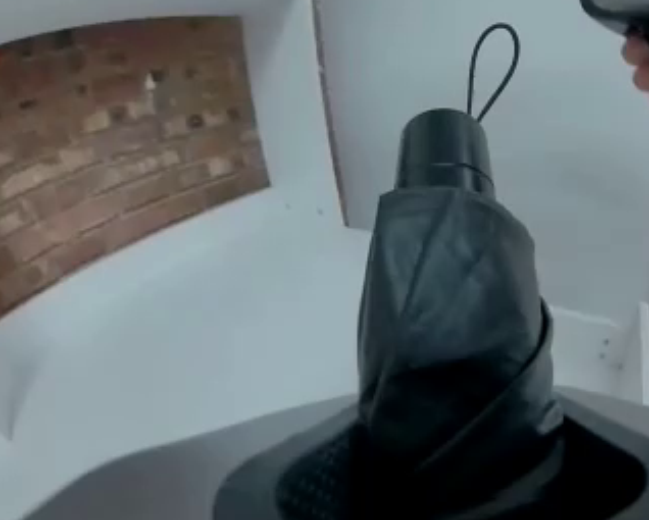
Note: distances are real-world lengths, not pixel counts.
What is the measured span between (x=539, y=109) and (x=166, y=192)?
851 millimetres

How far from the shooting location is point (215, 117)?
2.413 ft

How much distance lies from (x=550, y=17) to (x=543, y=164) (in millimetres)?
328

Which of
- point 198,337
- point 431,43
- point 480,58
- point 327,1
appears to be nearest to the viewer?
point 198,337

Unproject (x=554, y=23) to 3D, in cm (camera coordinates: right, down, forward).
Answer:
(41.7, -48.9, 39.4)

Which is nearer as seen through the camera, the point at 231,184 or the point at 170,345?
the point at 170,345

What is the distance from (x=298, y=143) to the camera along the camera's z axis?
0.643 meters

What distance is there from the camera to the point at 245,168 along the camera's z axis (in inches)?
32.60

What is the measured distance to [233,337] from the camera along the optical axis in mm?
453

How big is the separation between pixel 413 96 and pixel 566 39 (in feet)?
1.324

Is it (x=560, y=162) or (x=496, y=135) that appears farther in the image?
(x=496, y=135)

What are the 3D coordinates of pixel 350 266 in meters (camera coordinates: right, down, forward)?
(0.044, 0.011, 0.553)

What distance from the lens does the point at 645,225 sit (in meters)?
0.406

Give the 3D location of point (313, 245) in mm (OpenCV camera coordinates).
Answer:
(-23, -28, 644)

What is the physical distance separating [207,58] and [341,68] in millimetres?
382

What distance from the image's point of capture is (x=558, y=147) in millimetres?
501

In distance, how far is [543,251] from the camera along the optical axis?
63.1 centimetres

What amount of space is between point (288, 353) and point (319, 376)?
0.058m

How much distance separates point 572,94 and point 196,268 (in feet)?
2.805

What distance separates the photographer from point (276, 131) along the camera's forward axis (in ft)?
2.255

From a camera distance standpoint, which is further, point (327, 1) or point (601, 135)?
point (327, 1)

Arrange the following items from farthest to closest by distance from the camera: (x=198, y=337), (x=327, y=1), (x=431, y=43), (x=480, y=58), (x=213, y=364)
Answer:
(x=327, y=1), (x=431, y=43), (x=480, y=58), (x=198, y=337), (x=213, y=364)

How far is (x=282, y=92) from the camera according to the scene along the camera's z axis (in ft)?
2.018
